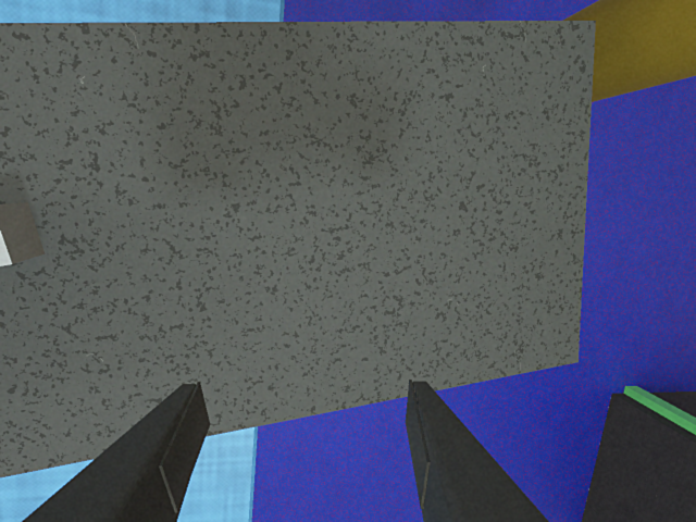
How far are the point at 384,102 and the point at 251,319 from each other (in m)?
0.137

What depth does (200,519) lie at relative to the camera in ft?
0.752

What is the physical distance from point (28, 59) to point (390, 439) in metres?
1.228

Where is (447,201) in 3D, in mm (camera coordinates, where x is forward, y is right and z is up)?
(220, 58, 34)

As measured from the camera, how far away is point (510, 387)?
4.053ft

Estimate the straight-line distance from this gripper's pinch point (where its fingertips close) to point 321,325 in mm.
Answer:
120

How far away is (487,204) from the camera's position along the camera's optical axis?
0.226 meters

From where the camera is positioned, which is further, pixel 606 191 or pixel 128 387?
pixel 606 191

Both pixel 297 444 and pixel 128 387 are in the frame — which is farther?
pixel 297 444

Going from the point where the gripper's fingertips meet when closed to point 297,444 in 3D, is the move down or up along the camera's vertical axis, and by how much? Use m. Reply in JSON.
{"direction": "down", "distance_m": 0.498}

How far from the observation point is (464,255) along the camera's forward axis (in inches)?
9.03

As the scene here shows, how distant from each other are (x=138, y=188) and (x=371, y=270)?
0.127m

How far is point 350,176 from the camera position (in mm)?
206

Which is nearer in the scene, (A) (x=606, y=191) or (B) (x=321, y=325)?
(B) (x=321, y=325)

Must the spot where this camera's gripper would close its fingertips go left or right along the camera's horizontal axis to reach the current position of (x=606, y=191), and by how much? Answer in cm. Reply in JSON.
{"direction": "right", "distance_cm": 80.3}

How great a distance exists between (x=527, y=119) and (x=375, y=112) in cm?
9.2

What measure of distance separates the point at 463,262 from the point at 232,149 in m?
0.146

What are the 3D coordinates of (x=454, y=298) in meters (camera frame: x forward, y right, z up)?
(0.234, 0.065, -0.023)

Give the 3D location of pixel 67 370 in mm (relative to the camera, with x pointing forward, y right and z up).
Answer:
(195, -143, -56)

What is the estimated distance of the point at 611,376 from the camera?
1.317m

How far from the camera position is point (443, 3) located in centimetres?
96.1

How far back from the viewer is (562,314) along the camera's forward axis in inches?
9.96

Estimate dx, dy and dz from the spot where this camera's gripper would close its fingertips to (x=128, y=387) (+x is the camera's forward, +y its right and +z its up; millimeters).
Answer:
(104, -106, -31)

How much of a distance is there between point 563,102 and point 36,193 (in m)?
0.282

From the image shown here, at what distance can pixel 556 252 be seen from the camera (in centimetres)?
24.3
